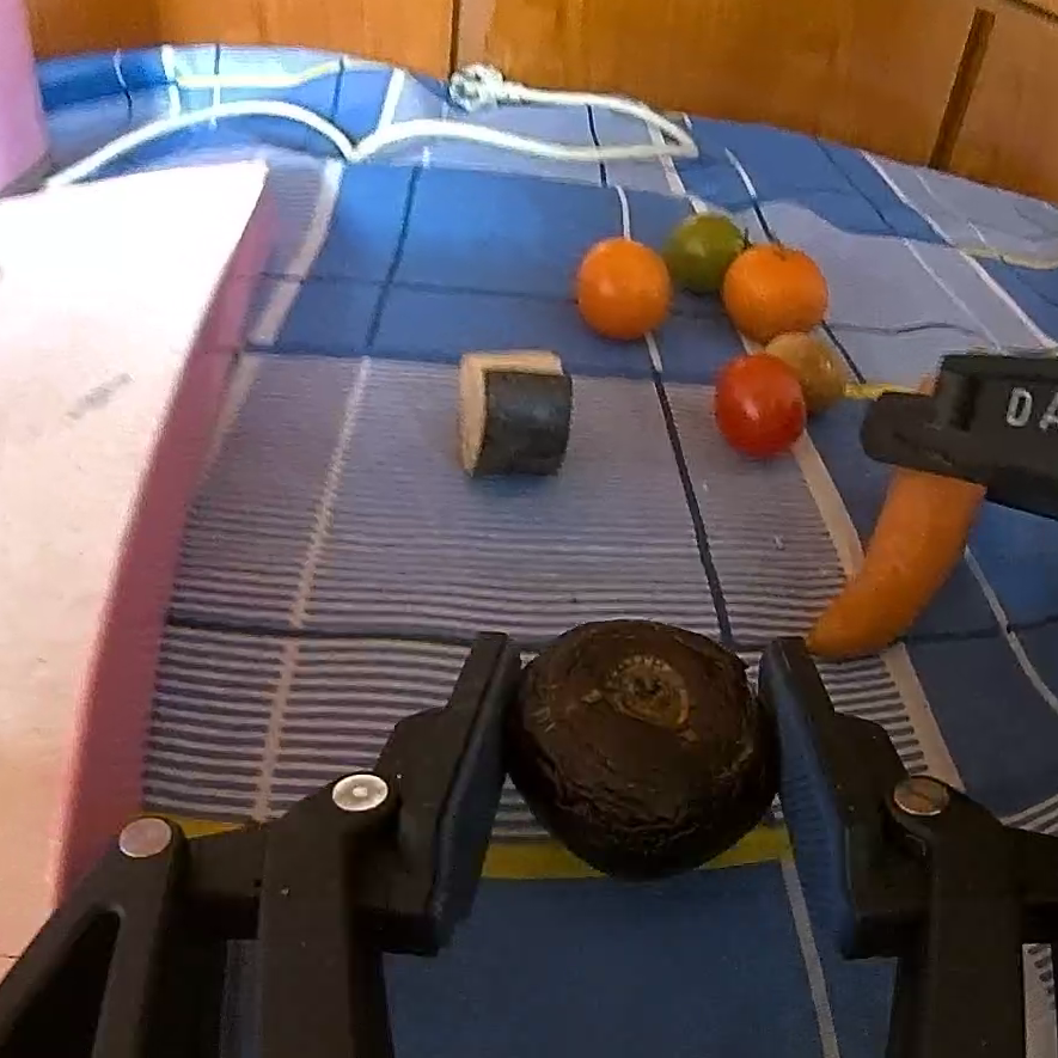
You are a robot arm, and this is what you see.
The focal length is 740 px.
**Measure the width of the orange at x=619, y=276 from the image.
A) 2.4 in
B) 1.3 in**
B

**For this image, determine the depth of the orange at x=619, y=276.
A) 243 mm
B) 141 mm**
A

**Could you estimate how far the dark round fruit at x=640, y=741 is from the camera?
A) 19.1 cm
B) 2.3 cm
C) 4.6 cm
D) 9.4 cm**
D

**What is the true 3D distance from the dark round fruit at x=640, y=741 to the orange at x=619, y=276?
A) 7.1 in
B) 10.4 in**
A

